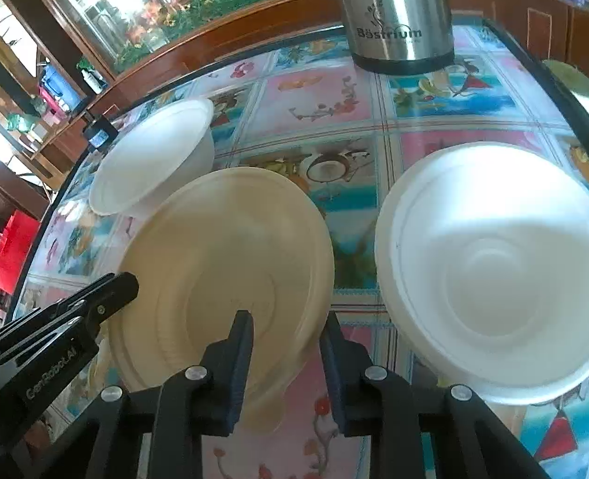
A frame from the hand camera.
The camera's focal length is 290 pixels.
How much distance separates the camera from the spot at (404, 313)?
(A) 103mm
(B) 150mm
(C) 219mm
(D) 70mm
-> (A) 103mm
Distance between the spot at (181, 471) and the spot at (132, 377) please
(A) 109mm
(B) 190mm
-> (A) 109mm
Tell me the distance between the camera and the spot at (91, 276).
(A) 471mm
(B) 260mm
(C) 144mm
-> (B) 260mm
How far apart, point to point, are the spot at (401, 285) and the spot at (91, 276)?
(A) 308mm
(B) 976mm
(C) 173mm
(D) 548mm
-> (A) 308mm
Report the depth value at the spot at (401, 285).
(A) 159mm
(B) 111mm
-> (B) 111mm
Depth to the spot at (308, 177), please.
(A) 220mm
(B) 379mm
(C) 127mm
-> (A) 220mm
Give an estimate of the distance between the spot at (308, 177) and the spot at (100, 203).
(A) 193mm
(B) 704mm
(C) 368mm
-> (A) 193mm
